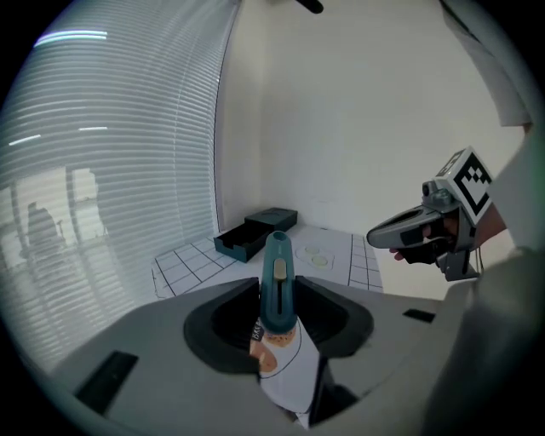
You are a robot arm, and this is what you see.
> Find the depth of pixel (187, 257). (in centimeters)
35.0 centimeters
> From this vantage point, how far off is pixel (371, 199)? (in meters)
0.467 meters
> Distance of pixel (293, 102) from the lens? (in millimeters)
526 millimeters
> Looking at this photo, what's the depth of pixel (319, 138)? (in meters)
0.519 meters
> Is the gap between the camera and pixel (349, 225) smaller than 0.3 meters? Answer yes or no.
No
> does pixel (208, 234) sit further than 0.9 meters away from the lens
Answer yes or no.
No
